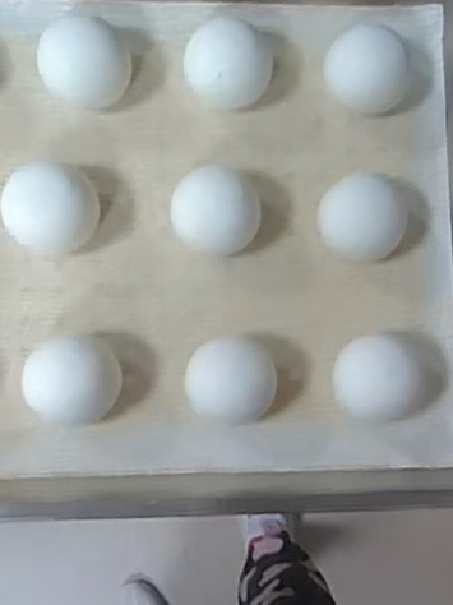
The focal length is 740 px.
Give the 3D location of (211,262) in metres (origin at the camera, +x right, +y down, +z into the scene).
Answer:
(-0.011, -0.029, 0.541)

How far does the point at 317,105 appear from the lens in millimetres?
565

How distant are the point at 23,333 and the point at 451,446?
12.29 inches

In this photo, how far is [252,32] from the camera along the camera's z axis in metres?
0.521

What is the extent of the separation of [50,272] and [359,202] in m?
0.224

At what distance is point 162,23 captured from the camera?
1.852 ft

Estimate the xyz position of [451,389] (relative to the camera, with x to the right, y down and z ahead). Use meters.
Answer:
(0.162, 0.063, 0.522)

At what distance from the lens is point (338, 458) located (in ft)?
1.712

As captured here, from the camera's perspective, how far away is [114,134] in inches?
21.59

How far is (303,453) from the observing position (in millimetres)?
524

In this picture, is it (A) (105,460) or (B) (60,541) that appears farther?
(B) (60,541)

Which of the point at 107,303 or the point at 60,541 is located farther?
the point at 60,541

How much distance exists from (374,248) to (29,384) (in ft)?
0.830

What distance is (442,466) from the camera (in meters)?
0.508

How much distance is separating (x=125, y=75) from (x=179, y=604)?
96.5 centimetres

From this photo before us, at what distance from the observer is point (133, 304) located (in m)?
0.529

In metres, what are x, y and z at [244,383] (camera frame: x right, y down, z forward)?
(0.012, 0.054, 0.493)

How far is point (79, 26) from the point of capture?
52.0cm

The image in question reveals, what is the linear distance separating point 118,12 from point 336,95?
171 mm

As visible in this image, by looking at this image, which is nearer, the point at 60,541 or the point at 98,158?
the point at 98,158

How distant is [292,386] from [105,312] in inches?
5.60
